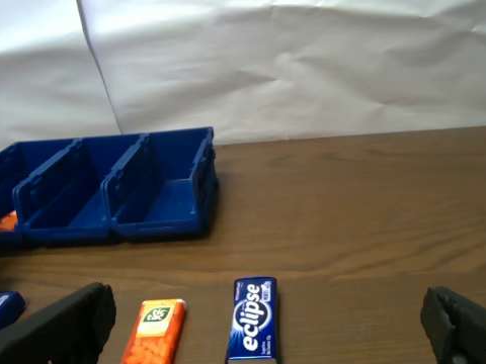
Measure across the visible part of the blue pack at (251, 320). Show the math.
Actual size ≈ 3.6 cm
Edges: (232, 320), (276, 320)
Size in pixels = 276 - 232 = 44 px
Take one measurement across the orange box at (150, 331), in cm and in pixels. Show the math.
Actual size ≈ 3.9 cm
Edges: (133, 326), (178, 339)
Size in pixels = √((178 - 133)² + (339 - 326)²) = 47 px
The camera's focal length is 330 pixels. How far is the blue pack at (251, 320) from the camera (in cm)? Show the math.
Distance = focal length · actual size / size in pixels = 330 · 3.6 / 44 = 27.0 cm
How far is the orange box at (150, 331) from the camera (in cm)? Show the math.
Distance = focal length · actual size / size in pixels = 330 · 3.9 / 47 = 27.4 cm
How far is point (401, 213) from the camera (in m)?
0.403
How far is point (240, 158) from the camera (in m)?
0.574
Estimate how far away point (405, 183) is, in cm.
46.2
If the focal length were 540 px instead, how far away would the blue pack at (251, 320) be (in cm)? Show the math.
Distance = focal length · actual size / size in pixels = 540 · 3.6 / 44 = 44.2 cm
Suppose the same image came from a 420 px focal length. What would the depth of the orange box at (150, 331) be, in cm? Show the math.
Distance = focal length · actual size / size in pixels = 420 · 3.9 / 47 = 34.9 cm
